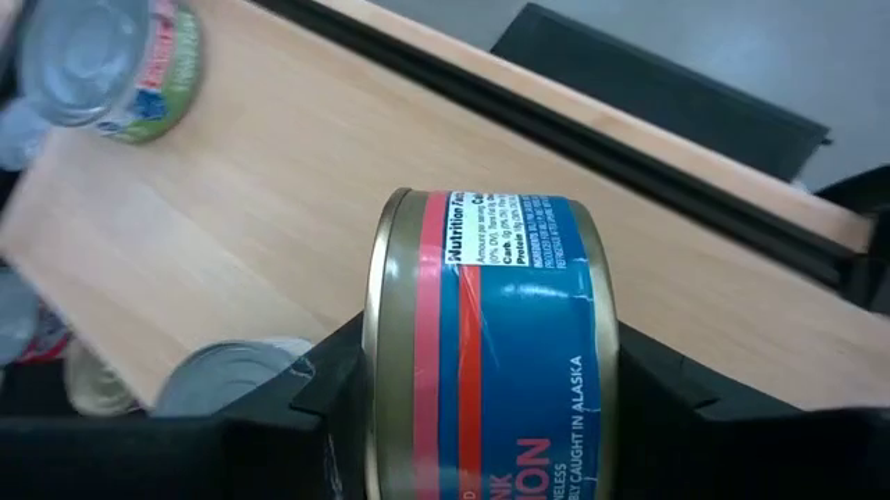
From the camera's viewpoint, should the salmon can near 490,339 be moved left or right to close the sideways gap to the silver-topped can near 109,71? Left
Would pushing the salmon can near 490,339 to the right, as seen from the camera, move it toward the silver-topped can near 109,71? No
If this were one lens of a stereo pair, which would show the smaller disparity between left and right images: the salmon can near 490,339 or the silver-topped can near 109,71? The silver-topped can
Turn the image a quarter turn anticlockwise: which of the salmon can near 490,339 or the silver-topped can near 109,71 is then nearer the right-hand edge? The salmon can
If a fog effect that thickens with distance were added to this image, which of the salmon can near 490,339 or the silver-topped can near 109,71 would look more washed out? The silver-topped can
